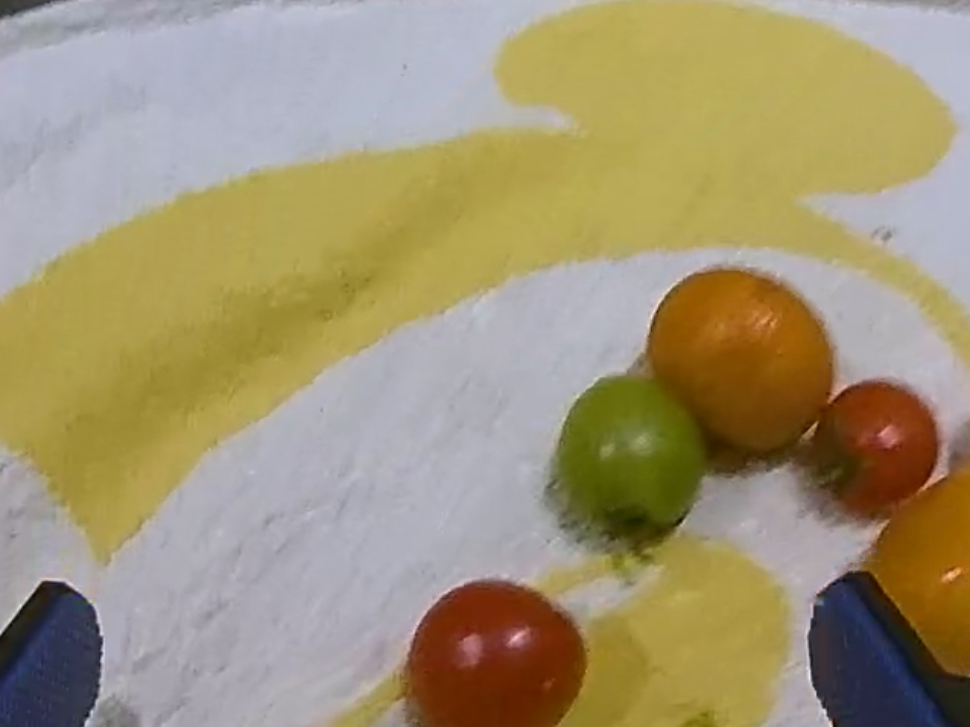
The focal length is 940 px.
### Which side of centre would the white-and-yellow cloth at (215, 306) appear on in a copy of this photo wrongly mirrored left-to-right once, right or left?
Right

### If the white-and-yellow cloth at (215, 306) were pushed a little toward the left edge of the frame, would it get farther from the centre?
Yes

